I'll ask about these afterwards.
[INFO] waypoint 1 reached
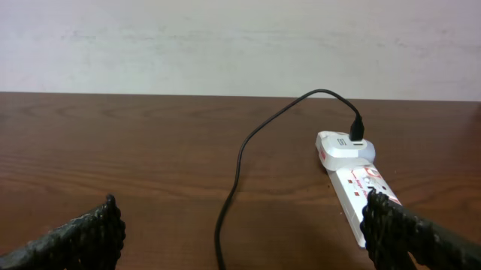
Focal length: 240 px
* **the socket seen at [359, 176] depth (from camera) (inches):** 12
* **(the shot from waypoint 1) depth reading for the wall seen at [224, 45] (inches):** 22
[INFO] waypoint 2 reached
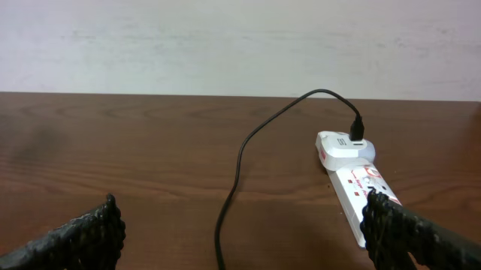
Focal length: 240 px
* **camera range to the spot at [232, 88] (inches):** 24
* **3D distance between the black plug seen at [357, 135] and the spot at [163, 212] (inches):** 11
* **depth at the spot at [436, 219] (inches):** 11
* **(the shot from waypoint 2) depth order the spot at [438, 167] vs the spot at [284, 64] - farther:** spot at [284, 64]
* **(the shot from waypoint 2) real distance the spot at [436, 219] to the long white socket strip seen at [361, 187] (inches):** 4
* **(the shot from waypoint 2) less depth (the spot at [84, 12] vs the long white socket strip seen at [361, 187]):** long white socket strip seen at [361, 187]
